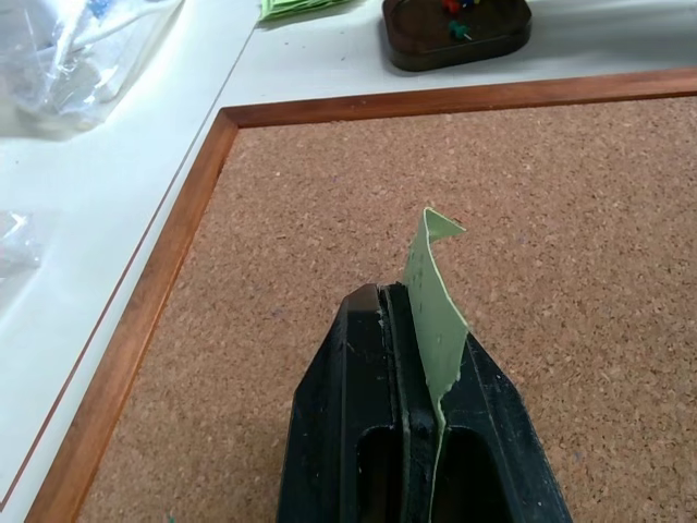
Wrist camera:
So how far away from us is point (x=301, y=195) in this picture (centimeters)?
20.8 centimeters

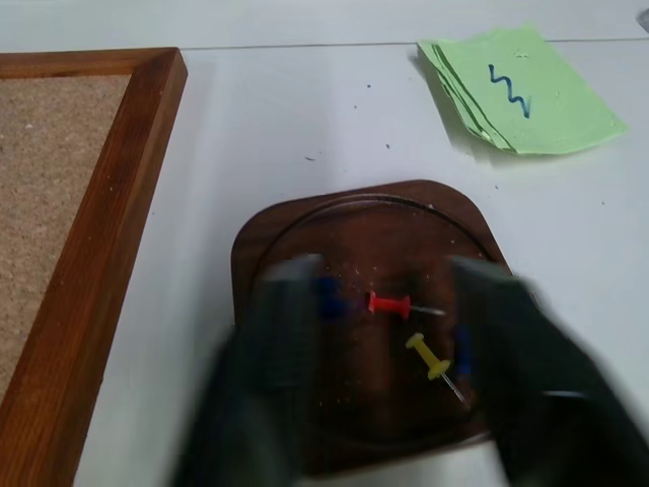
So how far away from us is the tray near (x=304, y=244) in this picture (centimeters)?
14.4 centimeters

